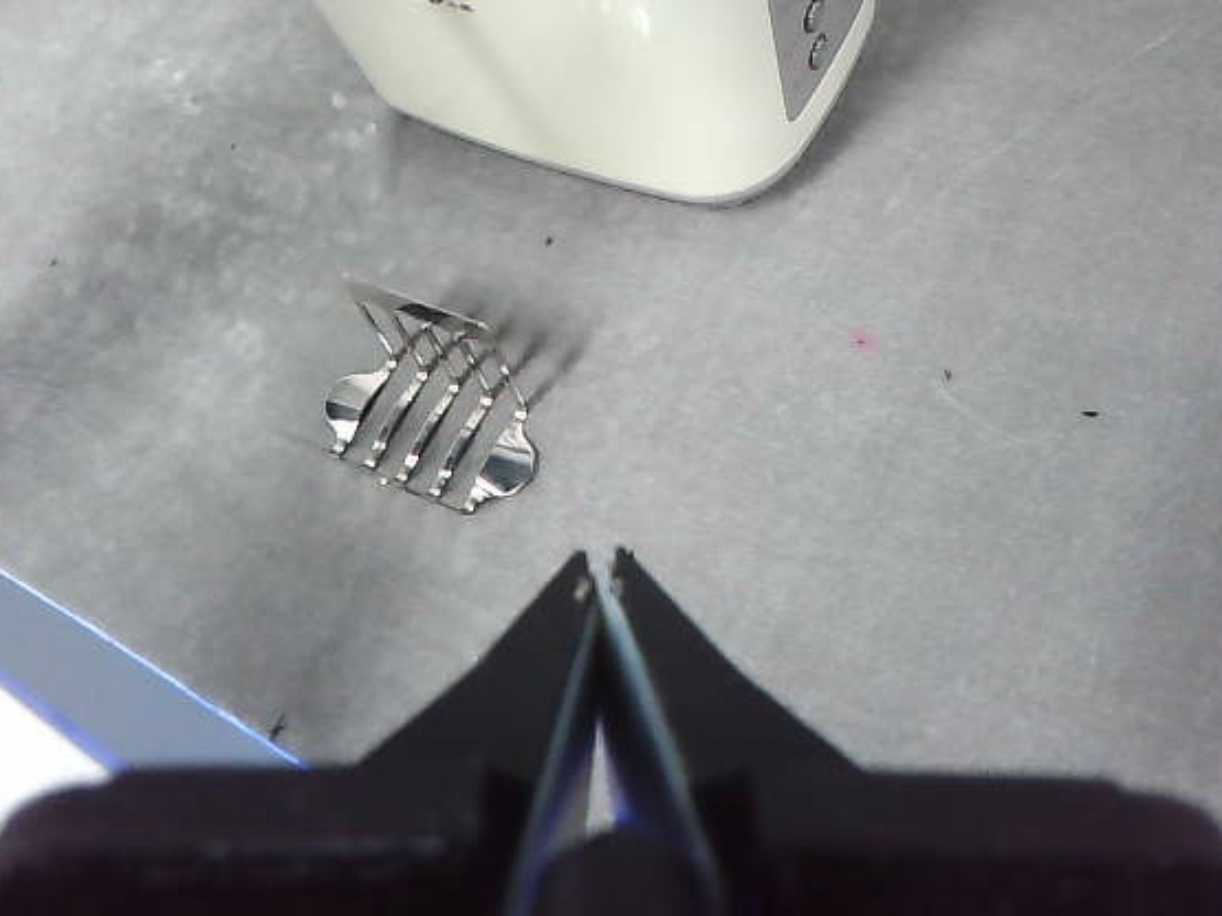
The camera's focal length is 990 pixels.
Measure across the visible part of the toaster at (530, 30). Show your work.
Physical size ≈ 24.4 cm
Endpoints: (335, 30), (868, 30)
Apparent size = 868 - 335 = 533 px
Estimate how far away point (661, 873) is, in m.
0.068
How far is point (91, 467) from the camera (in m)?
0.501
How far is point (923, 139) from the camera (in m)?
0.450
